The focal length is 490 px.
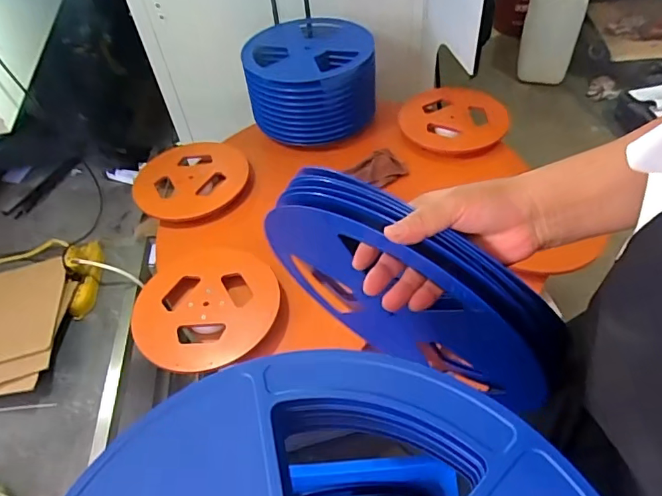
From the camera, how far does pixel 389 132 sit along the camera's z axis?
1263 millimetres

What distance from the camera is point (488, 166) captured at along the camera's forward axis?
123.5cm

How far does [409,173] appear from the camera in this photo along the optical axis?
118.3cm

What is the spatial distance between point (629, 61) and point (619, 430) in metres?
2.320

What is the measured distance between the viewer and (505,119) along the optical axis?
123.5 centimetres

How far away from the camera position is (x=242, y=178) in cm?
117.4

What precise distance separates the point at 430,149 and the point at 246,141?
0.477 metres

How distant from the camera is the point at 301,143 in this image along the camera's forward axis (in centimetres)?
126.1

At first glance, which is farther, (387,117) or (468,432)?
(387,117)

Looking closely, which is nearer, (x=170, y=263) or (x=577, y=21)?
(x=170, y=263)

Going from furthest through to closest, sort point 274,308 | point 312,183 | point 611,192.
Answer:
point 274,308
point 312,183
point 611,192

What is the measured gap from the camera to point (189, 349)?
0.856 m

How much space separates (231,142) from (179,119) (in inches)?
12.09

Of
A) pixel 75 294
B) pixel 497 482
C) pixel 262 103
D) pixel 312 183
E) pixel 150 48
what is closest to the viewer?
pixel 497 482

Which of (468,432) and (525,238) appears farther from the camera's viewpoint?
(525,238)

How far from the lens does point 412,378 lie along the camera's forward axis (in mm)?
288

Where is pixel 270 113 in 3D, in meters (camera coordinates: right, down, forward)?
(-0.151, -0.333, 1.216)

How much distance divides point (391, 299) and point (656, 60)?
91.76 inches

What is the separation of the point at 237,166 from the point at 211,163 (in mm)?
67

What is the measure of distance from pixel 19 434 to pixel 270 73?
890mm

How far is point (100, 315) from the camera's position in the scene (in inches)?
40.40

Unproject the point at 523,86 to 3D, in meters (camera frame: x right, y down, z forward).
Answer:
(0.882, -0.740, 2.242)

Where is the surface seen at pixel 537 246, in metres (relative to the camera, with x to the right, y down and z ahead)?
(0.155, -0.001, 0.368)
